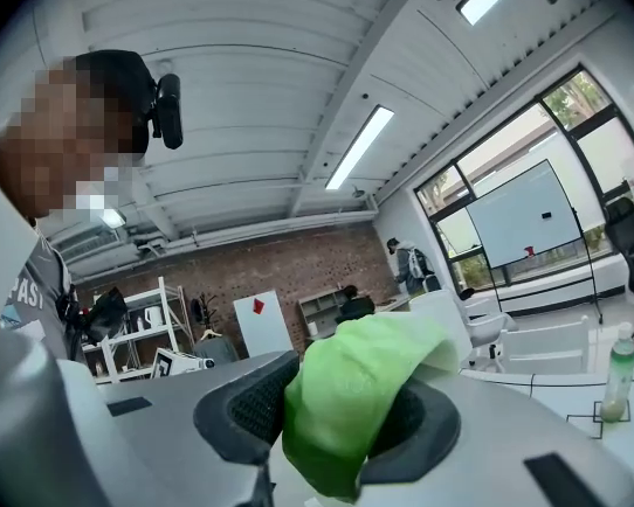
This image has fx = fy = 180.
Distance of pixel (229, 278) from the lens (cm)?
Estimated at 260.1 centimetres.
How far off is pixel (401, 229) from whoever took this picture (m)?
Around 3.310 metres.
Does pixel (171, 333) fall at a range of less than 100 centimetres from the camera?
No.
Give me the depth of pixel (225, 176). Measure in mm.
Pixel (225, 176) sits about 1942 millimetres away.
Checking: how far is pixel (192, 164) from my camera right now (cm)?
Maybe 157.1 centimetres.
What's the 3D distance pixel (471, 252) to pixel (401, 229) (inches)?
approx 54.1 inches
